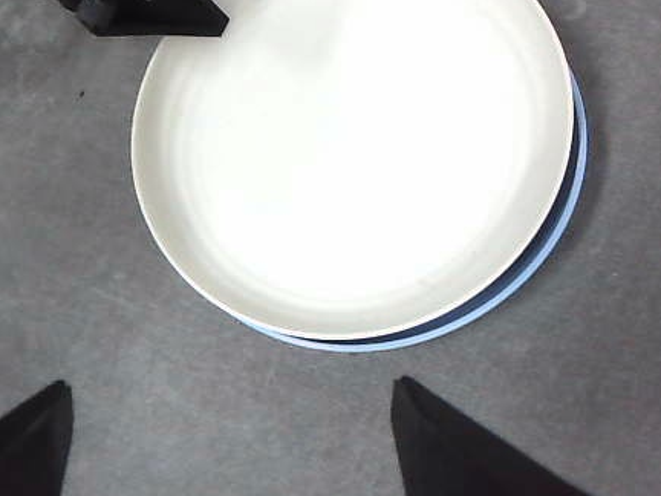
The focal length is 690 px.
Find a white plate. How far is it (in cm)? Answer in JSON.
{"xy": [349, 124], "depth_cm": 35.1}
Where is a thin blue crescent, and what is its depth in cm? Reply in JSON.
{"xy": [559, 227], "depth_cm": 29.7}
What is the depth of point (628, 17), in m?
0.341
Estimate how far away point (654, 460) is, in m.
0.275
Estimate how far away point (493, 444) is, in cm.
9.5
